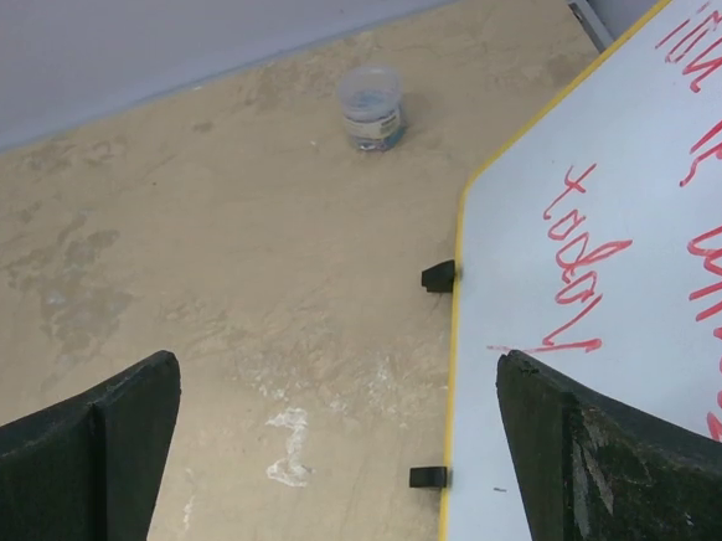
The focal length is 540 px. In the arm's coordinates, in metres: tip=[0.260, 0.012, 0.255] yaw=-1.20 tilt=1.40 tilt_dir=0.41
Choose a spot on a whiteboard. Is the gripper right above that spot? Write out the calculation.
Whiteboard: pixel (675, 183)
Going straight down, the gripper lands at: (433, 501)
Offset right in the picture ≈ 0.136 m
Offset up in the picture ≈ 0.108 m
Picture right, in the arm's axes = (cos(yaw), sin(yaw)) = (cos(-1.20), sin(-1.20)) = (0.362, -0.932)
Picture up, in the arm's axes = (-sin(yaw), cos(yaw)) = (0.932, 0.362)
Move = offset right · picture right + offset up · picture up = 0.136 · (0.362, -0.932) + 0.108 · (0.932, 0.362) = (0.150, -0.088) m
New position = tip + move = (0.260, 0.012) + (0.150, -0.088) = (0.410, -0.076) m
Distance to move = √(0.150² + (-0.088)²) = 0.174 m
Lined up (within 0.02 m)? 0.174 ≥ 0.02, so no
